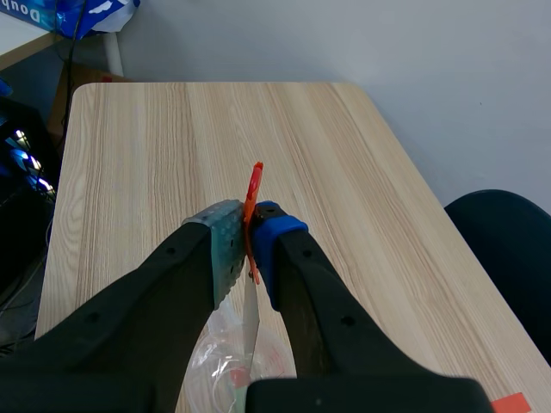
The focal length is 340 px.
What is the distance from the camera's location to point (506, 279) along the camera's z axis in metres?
0.51

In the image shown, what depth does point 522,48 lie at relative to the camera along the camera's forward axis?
626mm

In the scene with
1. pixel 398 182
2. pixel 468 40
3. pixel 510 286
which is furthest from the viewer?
pixel 468 40

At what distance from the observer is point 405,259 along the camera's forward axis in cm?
50.1

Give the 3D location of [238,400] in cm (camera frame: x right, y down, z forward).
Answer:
(-4.5, 20.4, 34.8)

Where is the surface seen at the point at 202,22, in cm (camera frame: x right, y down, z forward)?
(-18.2, -42.4, 77.8)

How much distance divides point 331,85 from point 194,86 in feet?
1.00

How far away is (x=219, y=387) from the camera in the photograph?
0.35m

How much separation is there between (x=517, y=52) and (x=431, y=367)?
602 mm

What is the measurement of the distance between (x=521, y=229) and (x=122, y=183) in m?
0.61

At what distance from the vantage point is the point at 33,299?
3.553 feet

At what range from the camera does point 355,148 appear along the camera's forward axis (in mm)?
642

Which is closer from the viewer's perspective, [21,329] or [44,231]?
[21,329]

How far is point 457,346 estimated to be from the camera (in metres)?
0.43

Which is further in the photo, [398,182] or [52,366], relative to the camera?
[398,182]

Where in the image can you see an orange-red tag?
(255, 185)

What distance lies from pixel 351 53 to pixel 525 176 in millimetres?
496

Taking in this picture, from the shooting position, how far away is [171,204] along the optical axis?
0.50 metres
